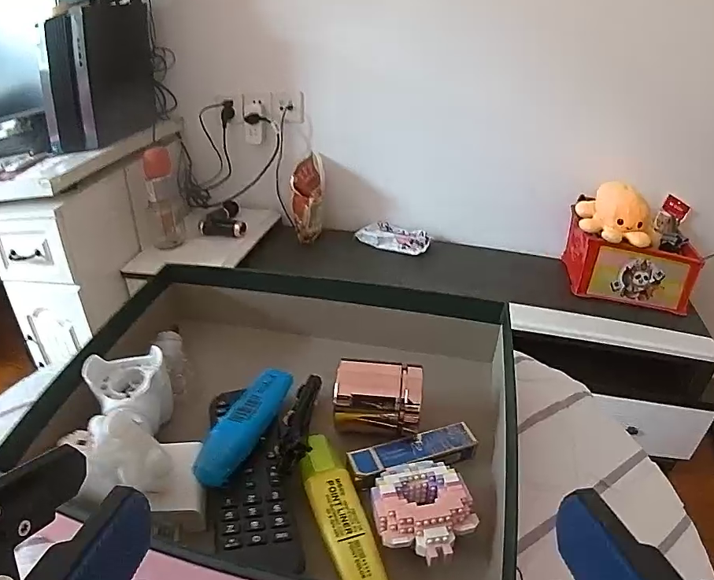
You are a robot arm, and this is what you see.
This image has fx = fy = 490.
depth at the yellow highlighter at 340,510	235 mm.
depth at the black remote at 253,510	228 mm.
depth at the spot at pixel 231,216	1310 mm.
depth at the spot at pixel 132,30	1035 mm.
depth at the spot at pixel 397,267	1165 mm.
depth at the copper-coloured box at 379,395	277 mm.
